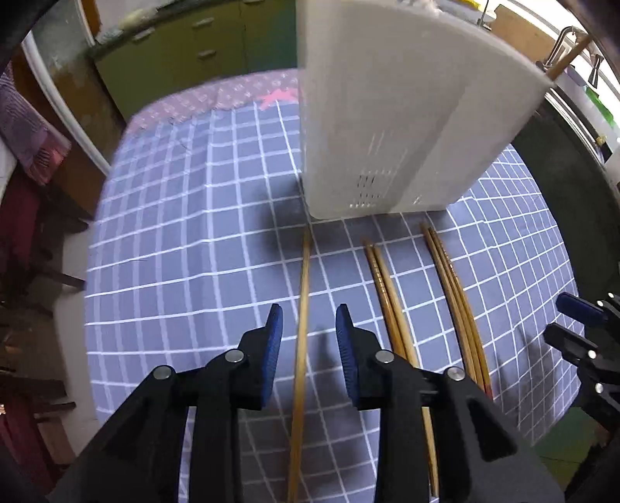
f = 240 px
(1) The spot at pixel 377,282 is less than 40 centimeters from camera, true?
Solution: Yes.
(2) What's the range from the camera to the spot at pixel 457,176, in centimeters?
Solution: About 13.9 centimeters.
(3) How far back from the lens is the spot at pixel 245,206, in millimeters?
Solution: 190 millimeters or so.
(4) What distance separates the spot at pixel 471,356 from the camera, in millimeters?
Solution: It's about 145 millimeters away.
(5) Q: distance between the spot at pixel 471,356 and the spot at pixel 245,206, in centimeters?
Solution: I'd say 22.5 centimeters.
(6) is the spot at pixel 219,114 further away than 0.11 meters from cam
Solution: Yes.
